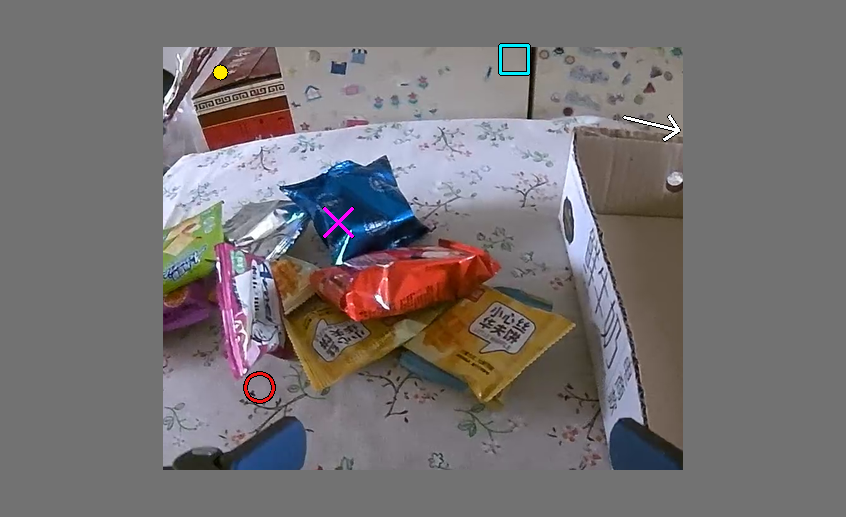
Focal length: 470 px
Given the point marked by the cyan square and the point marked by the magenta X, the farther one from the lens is the point marked by the cyan square.
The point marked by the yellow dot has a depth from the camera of 707 millimeters.
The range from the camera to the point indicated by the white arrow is 491 millimeters.
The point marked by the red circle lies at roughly 284 millimeters from the camera.
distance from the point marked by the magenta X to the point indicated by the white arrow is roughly 421 millimeters
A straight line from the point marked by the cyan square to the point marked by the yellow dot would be 523 millimeters long.
